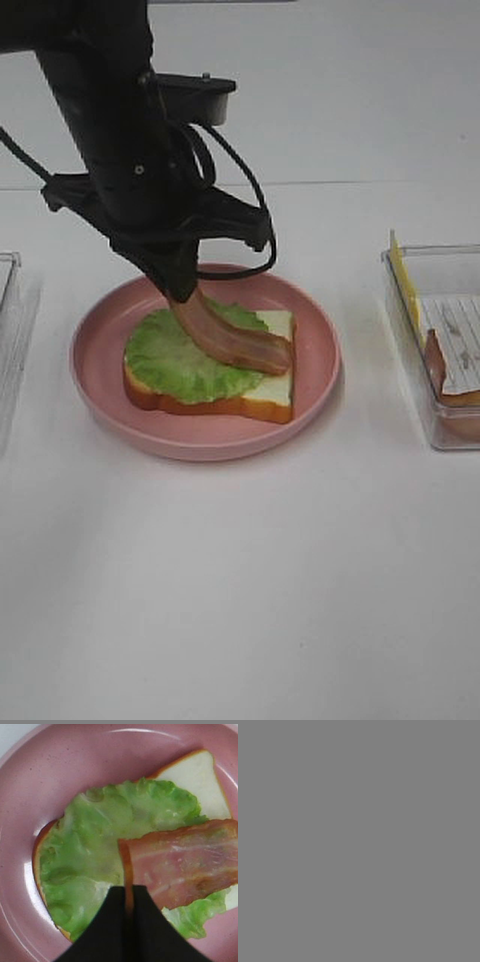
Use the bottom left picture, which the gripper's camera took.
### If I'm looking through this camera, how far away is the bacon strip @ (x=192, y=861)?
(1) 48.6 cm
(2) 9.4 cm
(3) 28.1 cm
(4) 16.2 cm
(4)

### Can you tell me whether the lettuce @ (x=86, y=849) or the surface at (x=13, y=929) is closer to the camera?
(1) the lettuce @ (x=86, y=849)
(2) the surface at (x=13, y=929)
(1)

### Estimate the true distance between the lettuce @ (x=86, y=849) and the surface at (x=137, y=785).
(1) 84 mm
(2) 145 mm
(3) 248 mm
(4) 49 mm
(4)

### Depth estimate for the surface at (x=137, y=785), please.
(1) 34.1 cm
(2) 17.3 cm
(2)

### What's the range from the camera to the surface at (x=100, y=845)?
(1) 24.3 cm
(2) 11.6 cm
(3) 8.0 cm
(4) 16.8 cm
(4)

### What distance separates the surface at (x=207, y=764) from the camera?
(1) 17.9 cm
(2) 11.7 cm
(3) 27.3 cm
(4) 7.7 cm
(1)

